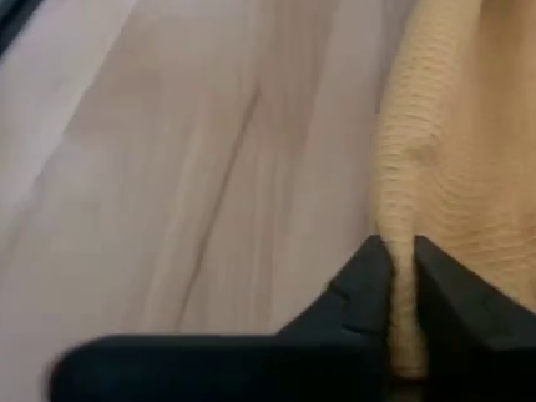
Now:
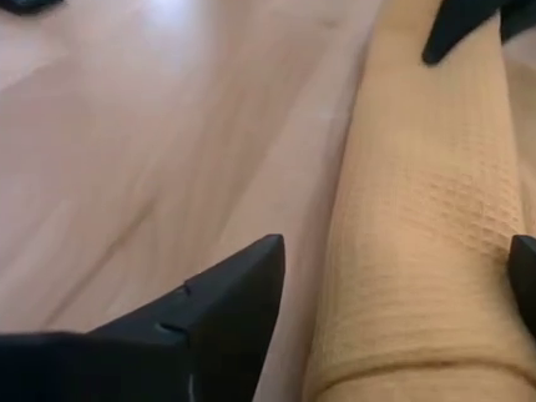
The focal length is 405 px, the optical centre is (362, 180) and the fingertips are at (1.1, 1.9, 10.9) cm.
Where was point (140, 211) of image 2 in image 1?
[252, 96]
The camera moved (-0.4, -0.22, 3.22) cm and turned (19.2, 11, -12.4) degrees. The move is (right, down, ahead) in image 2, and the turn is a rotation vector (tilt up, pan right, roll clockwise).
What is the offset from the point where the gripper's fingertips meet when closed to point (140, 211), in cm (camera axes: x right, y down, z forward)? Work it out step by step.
In image 1: (252, 96)
Lens distortion: small
With the camera's turn undone = (252, 96) rotated by (-19.2, -11, 12.4) degrees = (174, 200)
Parallax in x = 174 - 140 = 34 px
Pixels from centre = 174 - 362 = -188 px
Depth = (focal length × move right - pixels from centre × move ahead) / parallax = (405 × (-0.4) - (-188) × 3.22) / 34 = (-162 - (-605.36)) / 34 = 443.36 / 34 = 13.0 cm
Right of the camera = (x - centre x) × depth / focal length = (140 - 362) × 13.0 / 405 = -7.1 cm
Down from the camera = (y - centre y) × depth / focal length = (211 - 180) × 13.0 / 405 = 1.0 cm
From the fingertips = (right, down, depth) - fingertips = (-7.1, 1.0, 13.0) - (1.1, 1.9, 10.9) = (-8.2, -0.9, 2.1) cm
Between the fingers? no
